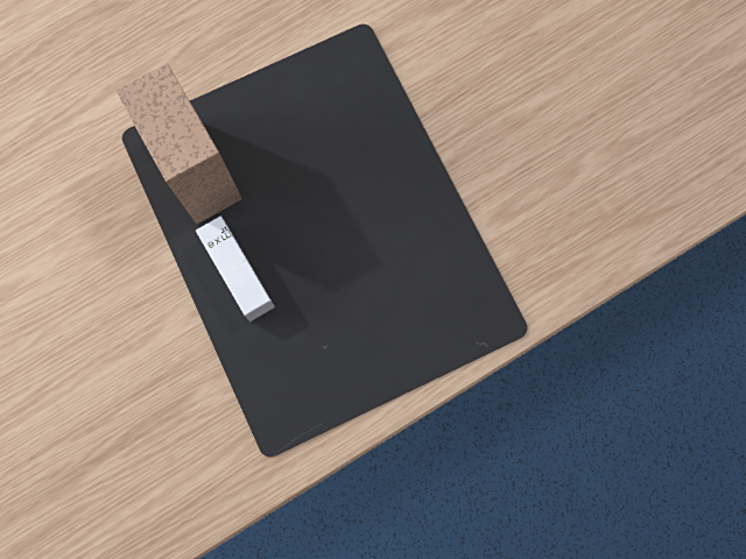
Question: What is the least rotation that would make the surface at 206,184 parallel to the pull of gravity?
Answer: 0 degrees.

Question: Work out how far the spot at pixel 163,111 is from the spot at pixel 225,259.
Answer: 0.136 metres.

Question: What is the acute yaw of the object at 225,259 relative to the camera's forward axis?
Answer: 28 degrees.

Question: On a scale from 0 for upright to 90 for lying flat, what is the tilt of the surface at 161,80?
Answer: 90 degrees.

